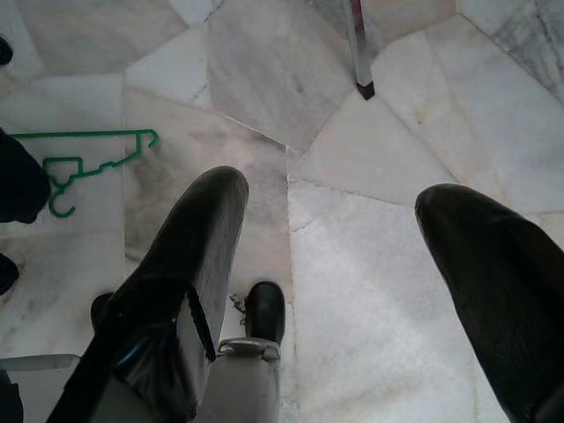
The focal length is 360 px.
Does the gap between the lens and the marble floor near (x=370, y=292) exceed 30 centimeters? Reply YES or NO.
YES
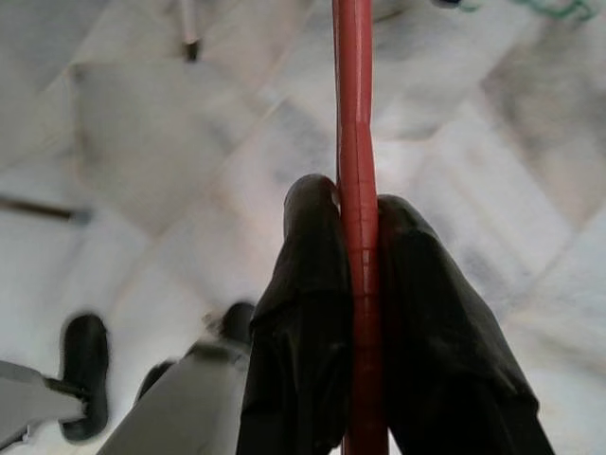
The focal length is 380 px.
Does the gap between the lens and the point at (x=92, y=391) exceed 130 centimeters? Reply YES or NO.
NO
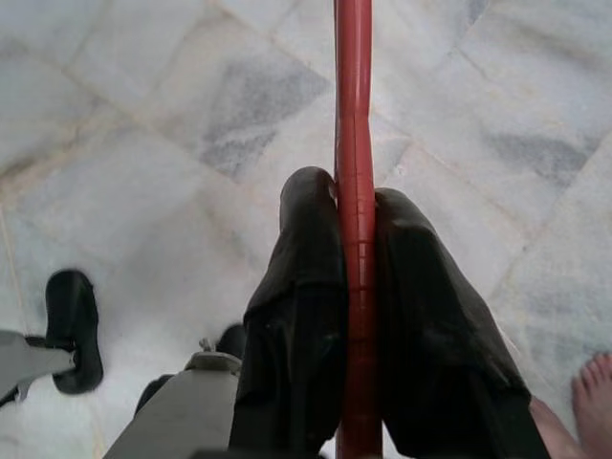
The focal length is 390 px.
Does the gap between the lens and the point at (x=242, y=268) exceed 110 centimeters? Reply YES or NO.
NO
